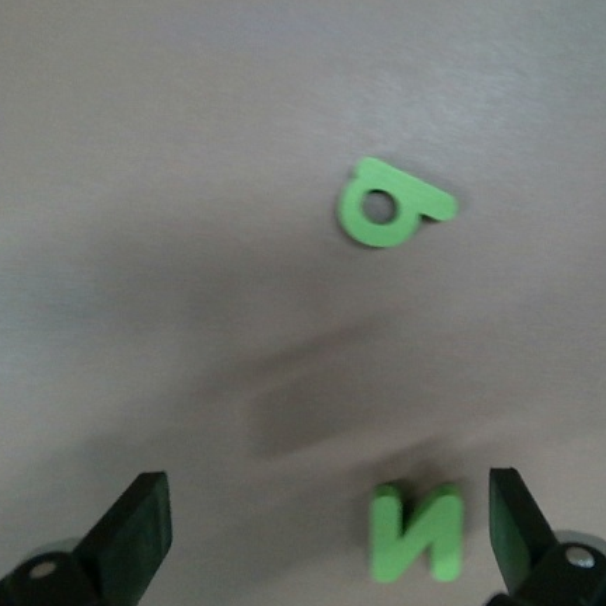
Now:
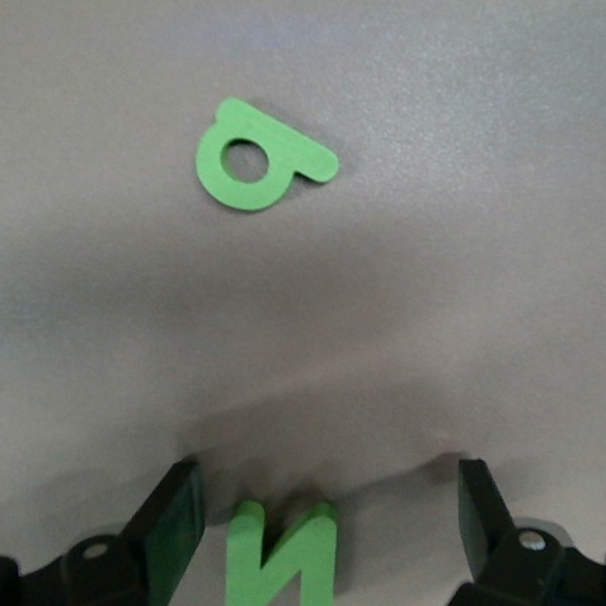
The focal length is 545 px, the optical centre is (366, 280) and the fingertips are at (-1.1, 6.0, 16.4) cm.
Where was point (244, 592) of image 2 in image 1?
[387, 559]
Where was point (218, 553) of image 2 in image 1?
[360, 528]
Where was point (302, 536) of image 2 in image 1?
[431, 513]
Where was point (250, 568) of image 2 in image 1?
[391, 539]
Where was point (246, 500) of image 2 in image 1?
[383, 483]
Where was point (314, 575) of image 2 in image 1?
[444, 545]
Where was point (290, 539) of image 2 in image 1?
[422, 516]
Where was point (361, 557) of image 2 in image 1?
[484, 524]
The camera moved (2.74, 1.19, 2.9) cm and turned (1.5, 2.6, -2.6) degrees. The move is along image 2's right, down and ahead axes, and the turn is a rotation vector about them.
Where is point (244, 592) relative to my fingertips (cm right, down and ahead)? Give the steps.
Same point in image 1: (387, 559)
Lens distortion: small
Without the rotation = (387, 559) rotated by (-1.5, -2.6, 2.6) degrees = (349, 577)
Shift in x = 349 - 244 = 105 px
Pixels from centre = 349 - 366 = -17 px
Depth = (focal length * move right - pixels from centre * move ahead) / shift = (545 * 2.74 - (-17) * 2.9) / 105 = (1493.3 - (-49.3)) / 105 = 1542.6 / 105 = 14.7 cm
Right of the camera = (x - centre x) * depth / focal length = (244 - 366) * 14.7 / 545 = -3.3 cm
Down from the camera = (y - centre y) * depth / focal length = (592 - 280) * 14.7 / 545 = 8.4 cm
Offset = (right, down, depth) - fingertips = (-3.3, 8.4, 14.7) - (-1.1, 6.0, 16.4) = (-2.2, 2.4, -1.7) cm
Between the fingers? no
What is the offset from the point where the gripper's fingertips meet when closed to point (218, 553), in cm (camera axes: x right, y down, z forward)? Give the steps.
Same point in image 1: (360, 528)
Lens distortion: small
Without the rotation = (360, 528) rotated by (-1.5, -2.6, 2.6) degrees = (323, 545)
Shift in x = 323 - 218 = 105 px
Pixels from centre = 323 - 366 = -43 px
Depth = (focal length * move right - pixels from centre * move ahead) / shift = (545 * 2.74 - (-43) * 2.9) / 105 = (1493.3 - (-124.7)) / 105 = 1618 / 105 = 15.4 cm
Right of the camera = (x - centre x) * depth / focal length = (218 - 366) * 15.4 / 545 = -4.2 cm
Down from the camera = (y - centre y) * depth / focal length = (553 - 280) * 15.4 / 545 = 7.7 cm
Offset = (right, down, depth) - fingertips = (-4.2, 7.7, 15.4) - (-1.1, 6.0, 16.4) = (-3.1, 1.7, -1.0) cm
Between the fingers? maybe
